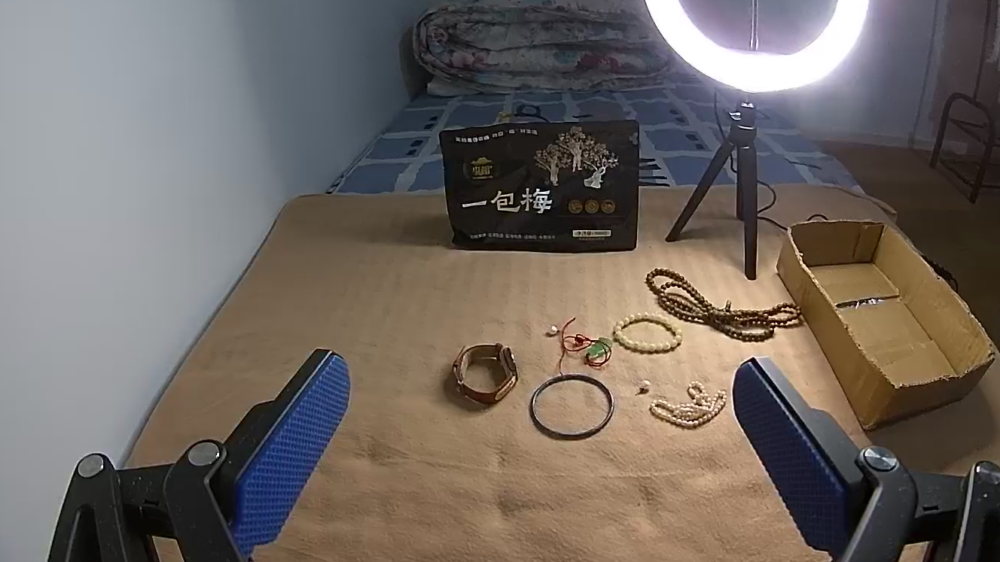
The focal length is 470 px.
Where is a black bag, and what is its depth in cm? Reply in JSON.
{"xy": [524, 186], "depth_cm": 56.7}
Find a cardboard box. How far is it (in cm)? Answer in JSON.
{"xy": [904, 349], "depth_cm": 37.0}
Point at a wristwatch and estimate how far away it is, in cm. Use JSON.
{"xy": [482, 353], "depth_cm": 42.7}
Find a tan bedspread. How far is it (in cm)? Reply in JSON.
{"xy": [645, 553], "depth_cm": 25.8}
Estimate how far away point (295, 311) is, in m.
0.487
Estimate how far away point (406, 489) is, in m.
0.309
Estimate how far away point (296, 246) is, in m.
0.600
